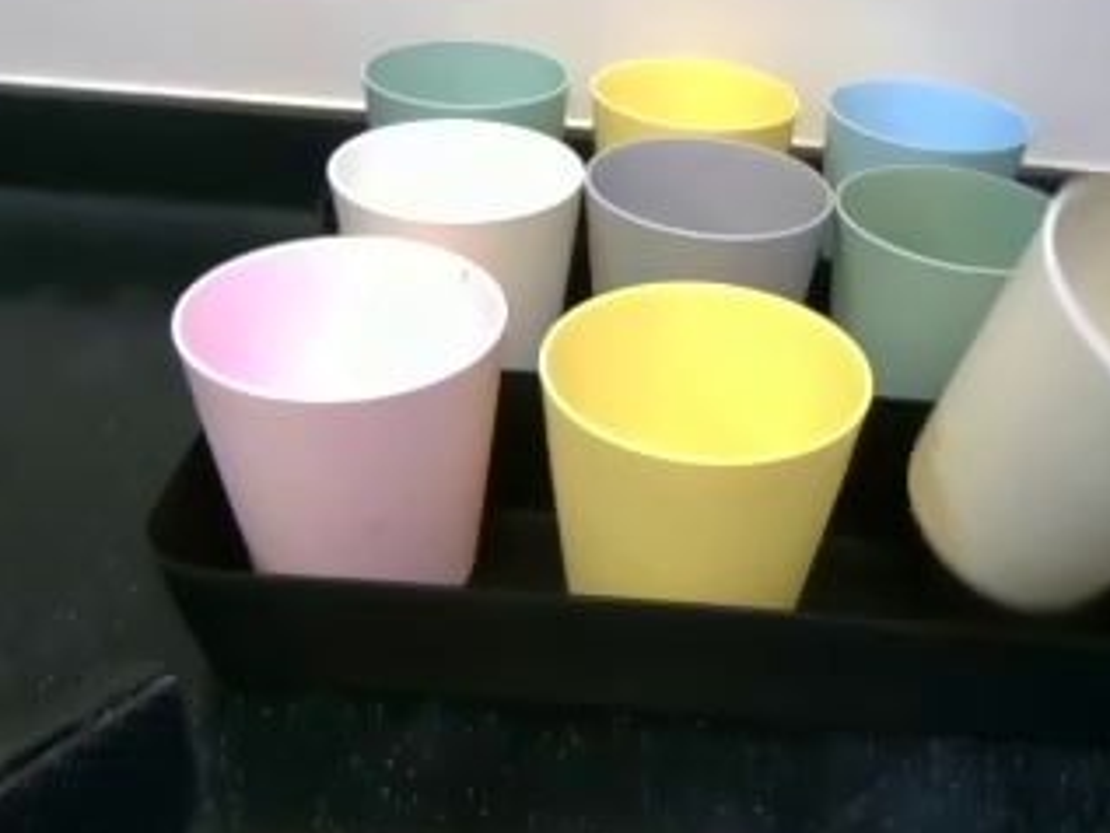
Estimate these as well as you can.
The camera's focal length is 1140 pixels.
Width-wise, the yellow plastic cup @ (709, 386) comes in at 0.065 metres.
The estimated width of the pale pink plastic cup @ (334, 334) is 0.066 metres.
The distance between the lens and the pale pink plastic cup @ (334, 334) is 0.295 metres.
